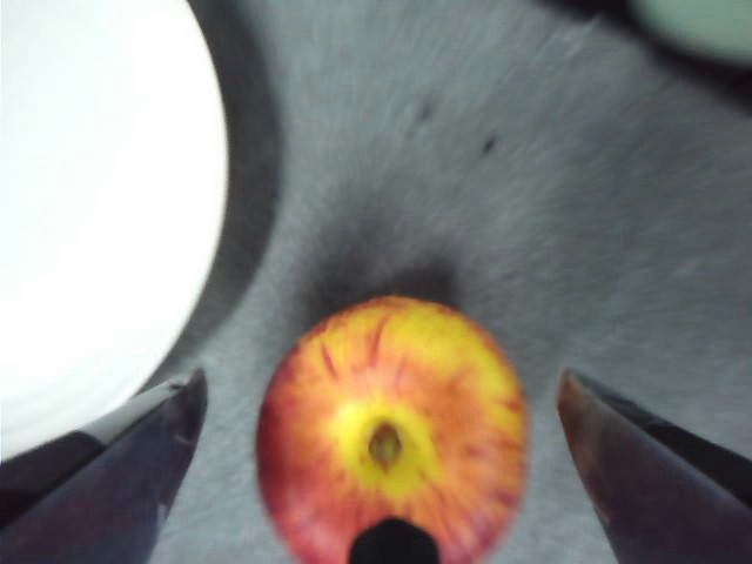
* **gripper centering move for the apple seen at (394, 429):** right: 0.2 centimeters, down: 0.1 centimeters
